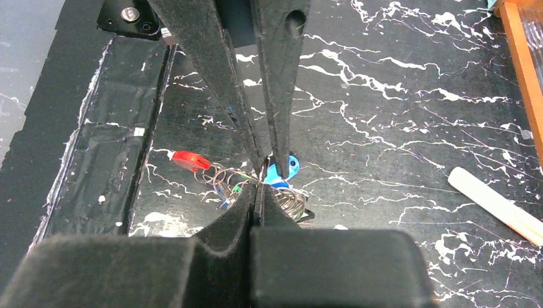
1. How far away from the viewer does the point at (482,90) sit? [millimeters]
Depth: 362 mm.
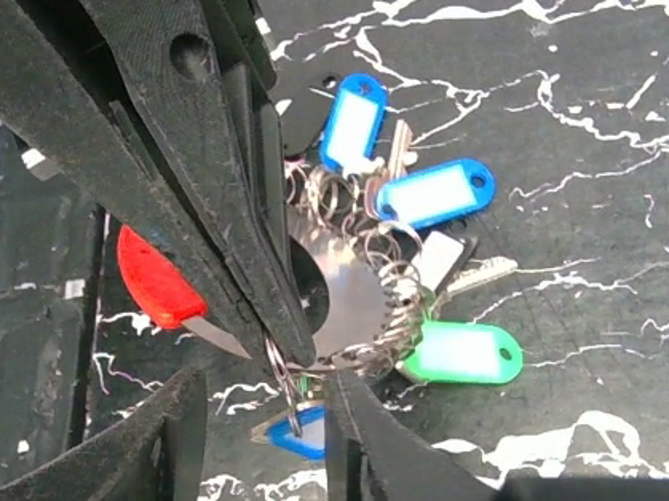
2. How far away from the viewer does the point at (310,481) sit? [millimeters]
Depth: 256 mm.
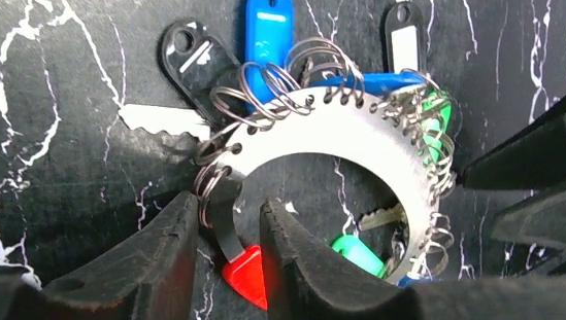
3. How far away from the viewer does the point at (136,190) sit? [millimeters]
Depth: 136 mm.
